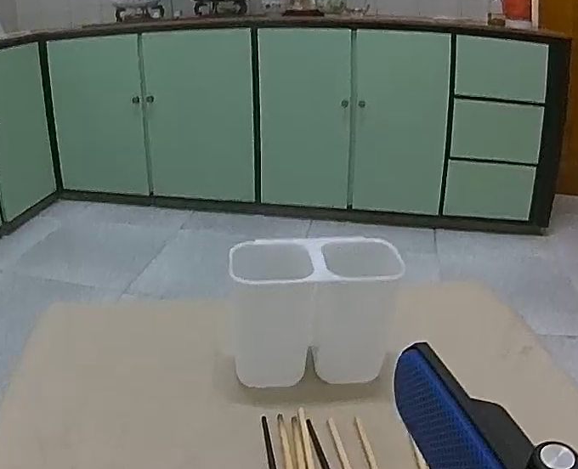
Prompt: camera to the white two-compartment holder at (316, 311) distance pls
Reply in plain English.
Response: Judging by eye, the white two-compartment holder at (316, 311) is 45 cm from the camera.

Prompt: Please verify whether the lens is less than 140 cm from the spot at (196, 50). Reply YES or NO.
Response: NO

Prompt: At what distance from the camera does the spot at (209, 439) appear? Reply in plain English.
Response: Along the camera's viewing axis, the spot at (209, 439) is 41 cm out.

